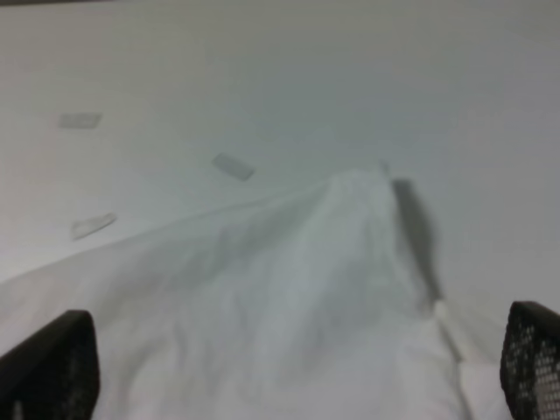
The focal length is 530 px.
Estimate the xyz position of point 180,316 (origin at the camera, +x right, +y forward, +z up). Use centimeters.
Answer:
(-6.1, 33.1, -6.5)

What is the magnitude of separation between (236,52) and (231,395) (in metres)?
0.255

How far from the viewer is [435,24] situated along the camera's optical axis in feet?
1.326

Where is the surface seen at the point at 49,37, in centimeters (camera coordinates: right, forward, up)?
(-19.0, 44.3, 14.6)

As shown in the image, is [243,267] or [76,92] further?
[76,92]

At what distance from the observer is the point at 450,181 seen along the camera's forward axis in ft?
1.146

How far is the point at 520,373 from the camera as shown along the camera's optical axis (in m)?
0.112

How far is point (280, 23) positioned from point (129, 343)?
0.875 feet

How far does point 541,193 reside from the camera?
338 mm

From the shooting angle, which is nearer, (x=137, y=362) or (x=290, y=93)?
(x=137, y=362)

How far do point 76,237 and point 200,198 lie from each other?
0.088m

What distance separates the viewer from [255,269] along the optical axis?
0.339 metres

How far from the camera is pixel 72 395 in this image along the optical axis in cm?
10.8

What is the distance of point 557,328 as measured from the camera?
102 millimetres

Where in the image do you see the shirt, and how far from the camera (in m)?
(288, 306), 0.326 m

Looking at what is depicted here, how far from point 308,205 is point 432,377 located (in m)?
0.130

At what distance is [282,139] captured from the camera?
14.88 inches
